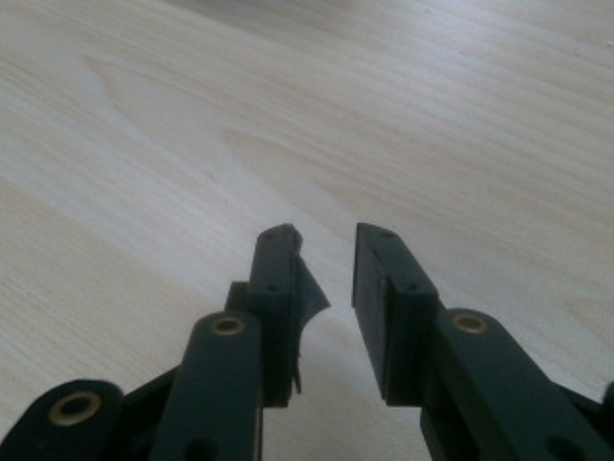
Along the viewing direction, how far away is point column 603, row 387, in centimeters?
13.5 cm.
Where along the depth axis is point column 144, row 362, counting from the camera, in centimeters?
13.8 cm.
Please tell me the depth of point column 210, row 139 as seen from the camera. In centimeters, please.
17.4 cm.
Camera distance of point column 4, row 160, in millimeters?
171 mm.
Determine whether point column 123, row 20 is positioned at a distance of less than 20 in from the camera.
Yep.
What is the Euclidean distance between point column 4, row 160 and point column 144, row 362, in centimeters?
11.0 cm.
